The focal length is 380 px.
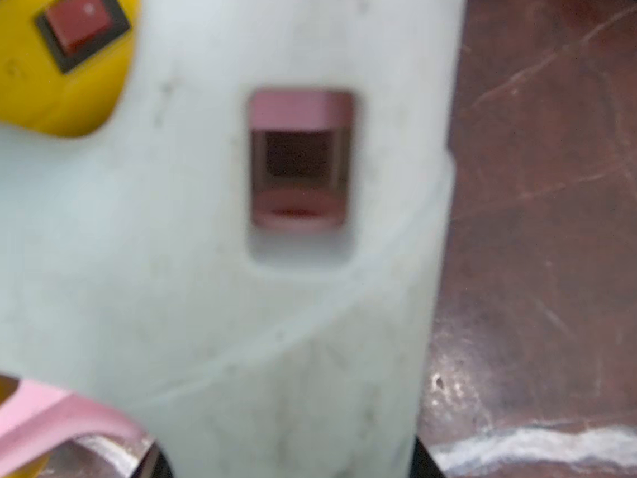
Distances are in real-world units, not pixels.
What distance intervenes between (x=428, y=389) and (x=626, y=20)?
0.287ft

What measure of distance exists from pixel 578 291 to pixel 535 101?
0.043 m

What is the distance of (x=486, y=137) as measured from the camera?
86 mm

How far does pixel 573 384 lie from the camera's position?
101 mm

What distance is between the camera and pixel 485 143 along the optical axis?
87 millimetres

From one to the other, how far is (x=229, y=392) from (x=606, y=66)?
0.311 ft

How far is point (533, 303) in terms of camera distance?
0.096 metres

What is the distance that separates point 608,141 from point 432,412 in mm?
72

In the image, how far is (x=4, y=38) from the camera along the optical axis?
5.8 cm

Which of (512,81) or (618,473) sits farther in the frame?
(618,473)

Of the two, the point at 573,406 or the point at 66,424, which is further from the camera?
the point at 573,406

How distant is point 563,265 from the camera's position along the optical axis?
0.308ft

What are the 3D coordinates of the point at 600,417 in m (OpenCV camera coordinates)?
(0.069, 0.040, 0.104)

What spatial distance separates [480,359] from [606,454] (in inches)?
1.55

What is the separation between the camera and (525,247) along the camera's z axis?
0.093m

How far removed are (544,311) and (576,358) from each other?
0.014m

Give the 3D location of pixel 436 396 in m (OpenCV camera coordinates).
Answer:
(0.030, 0.037, 0.103)

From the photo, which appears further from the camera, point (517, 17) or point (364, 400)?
point (517, 17)

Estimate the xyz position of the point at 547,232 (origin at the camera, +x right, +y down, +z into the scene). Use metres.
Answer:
(0.052, -0.002, 0.092)

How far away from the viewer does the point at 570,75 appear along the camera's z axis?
83 mm

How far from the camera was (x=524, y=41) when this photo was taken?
0.081m

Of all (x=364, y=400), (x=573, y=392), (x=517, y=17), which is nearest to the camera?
(x=364, y=400)

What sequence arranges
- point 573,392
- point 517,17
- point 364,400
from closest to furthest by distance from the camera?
point 364,400 → point 517,17 → point 573,392
